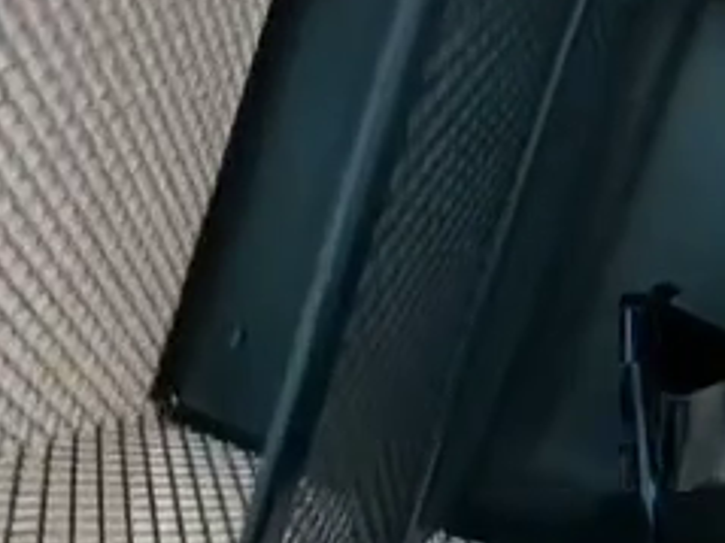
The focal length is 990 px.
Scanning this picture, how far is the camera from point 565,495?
15.3 cm

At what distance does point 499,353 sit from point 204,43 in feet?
0.234

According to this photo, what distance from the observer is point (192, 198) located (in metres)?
0.175

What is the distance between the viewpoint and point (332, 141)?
16.8cm

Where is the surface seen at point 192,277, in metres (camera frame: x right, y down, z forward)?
(-0.028, 0.001, 0.176)

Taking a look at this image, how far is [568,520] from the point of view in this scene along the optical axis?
153 millimetres

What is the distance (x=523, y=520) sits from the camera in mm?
155

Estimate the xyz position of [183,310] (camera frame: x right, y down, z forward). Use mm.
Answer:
(-30, 7, 176)

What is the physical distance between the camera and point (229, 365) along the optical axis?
17.3 centimetres

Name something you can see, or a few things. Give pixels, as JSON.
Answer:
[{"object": "glossy black binder clip", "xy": [705, 401]}, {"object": "wire-mesh organizer", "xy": [4, 265]}]

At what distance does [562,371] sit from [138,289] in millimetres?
74

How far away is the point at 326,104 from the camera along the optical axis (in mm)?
168

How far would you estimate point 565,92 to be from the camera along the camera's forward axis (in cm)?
15.4
